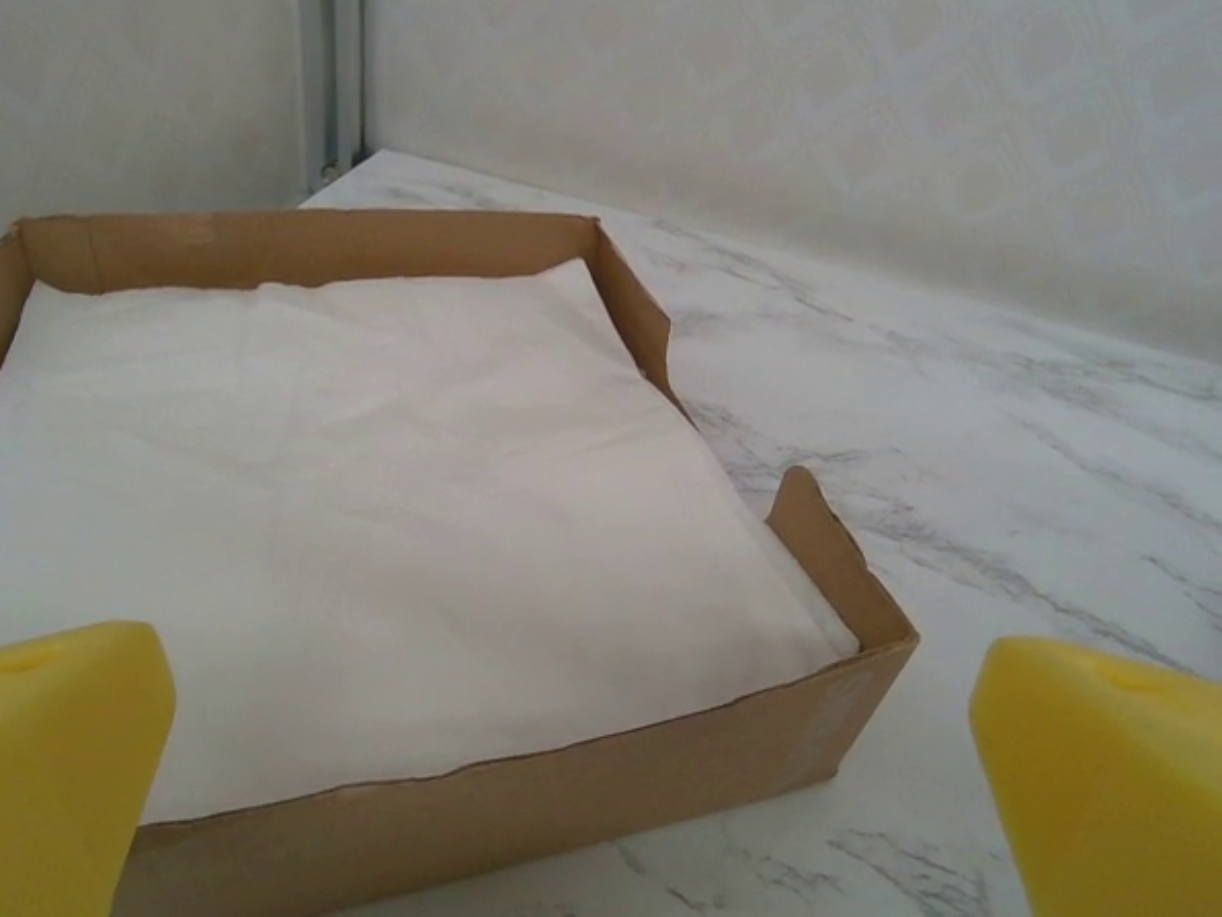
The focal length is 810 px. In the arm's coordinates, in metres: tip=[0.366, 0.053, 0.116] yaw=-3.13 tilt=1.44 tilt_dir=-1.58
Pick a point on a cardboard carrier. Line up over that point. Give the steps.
Cardboard carrier: pixel (355, 844)
Where the gripper would land: below the image
Offset right in the image ≈ -0.030 m
Offset up in the image ≈ 0.009 m
Image right, in the arm's axes = (cos(yaw), sin(yaw)) = (cos(-3.13), sin(-3.13)) = (-1.000, -0.012)
Image up, in the arm's axes = (-sin(yaw), cos(yaw)) = (0.012, -1.000)
Move = offset right × image right + offset up × image up = -0.030 × (-1.000, -0.012) + 0.009 × (0.012, -1.000) = (0.030, -0.009) m
Goal = tip + move = (0.366, 0.053) + (0.030, -0.009) = (0.396, 0.044) m
Length of the move = √(0.030² + (-0.009)²) = 0.031 m
Lined up before moving (within 0.02 m)? 0.031 ≥ 0.02, so no
